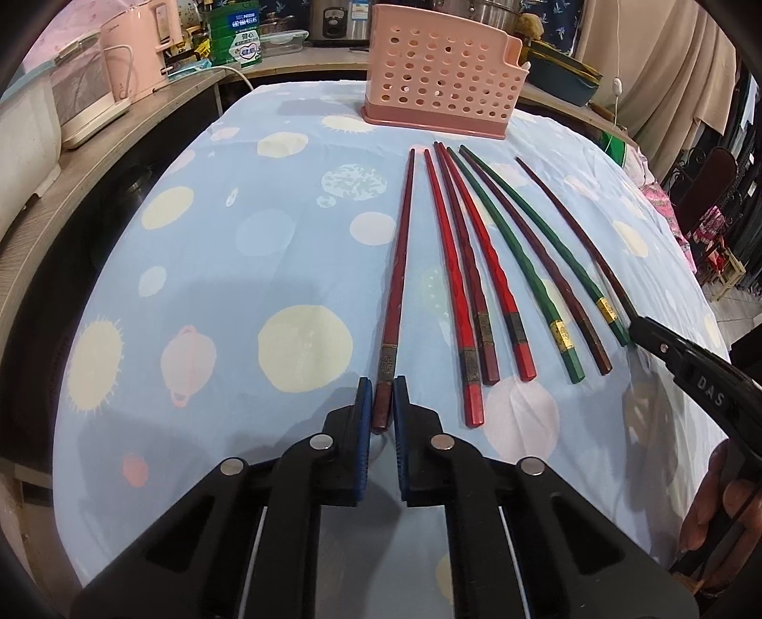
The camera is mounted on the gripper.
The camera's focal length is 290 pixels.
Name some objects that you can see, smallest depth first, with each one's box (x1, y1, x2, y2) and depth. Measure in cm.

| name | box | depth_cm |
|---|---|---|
| dark red chopstick | [371, 149, 415, 433] | 13.7 |
| dark red chopstick | [435, 143, 537, 381] | 13.9 |
| dark red chopstick | [434, 142, 500, 385] | 14.0 |
| bright red chopstick | [424, 149, 484, 428] | 14.8 |
| green chopstick | [461, 146, 630, 346] | 16.7 |
| dark red chopstick | [516, 158, 638, 320] | 16.8 |

